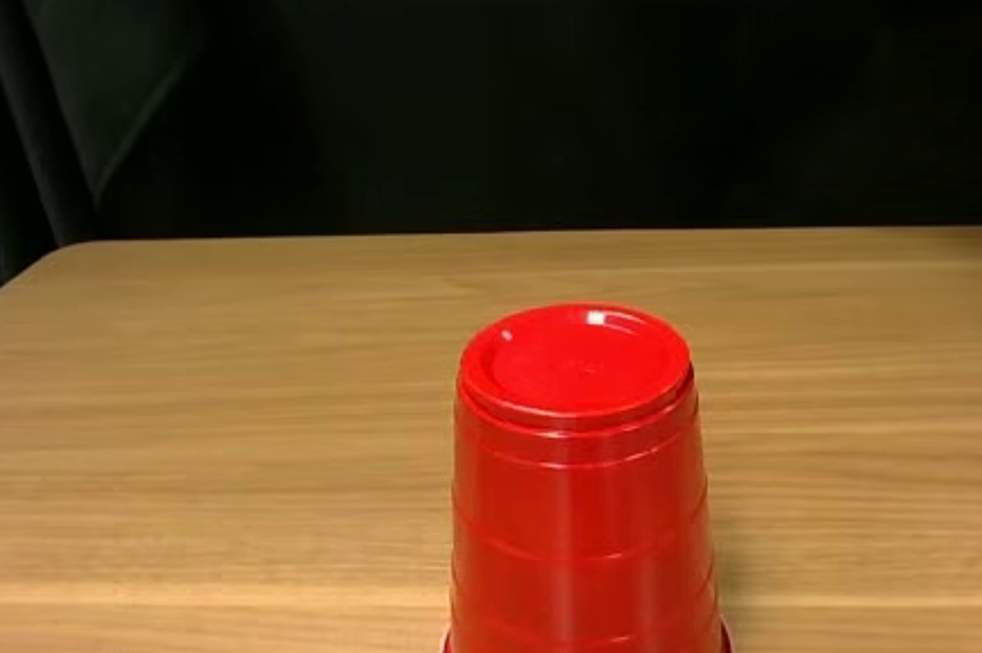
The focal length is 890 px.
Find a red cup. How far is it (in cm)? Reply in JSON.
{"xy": [586, 647], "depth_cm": 23.7}
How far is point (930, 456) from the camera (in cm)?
37.8
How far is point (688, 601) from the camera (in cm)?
24.6
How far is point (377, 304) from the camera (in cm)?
52.8
